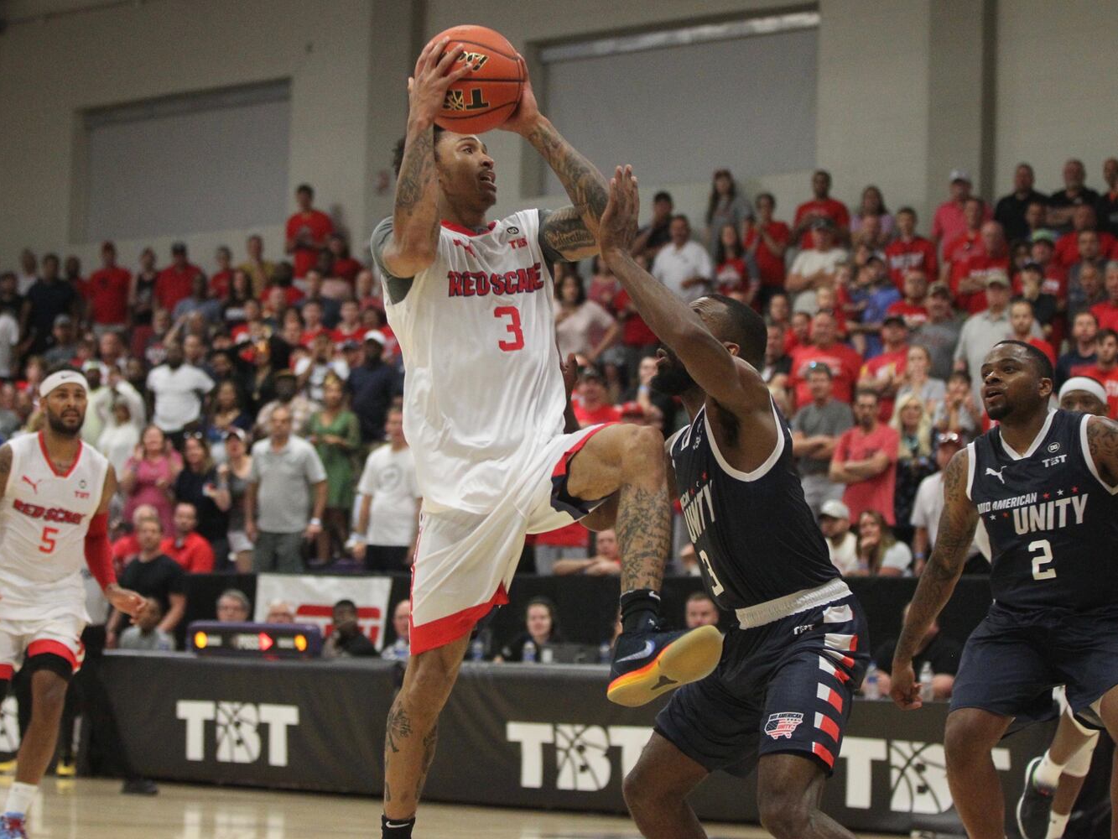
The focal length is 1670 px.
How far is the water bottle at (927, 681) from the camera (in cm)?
1010.2
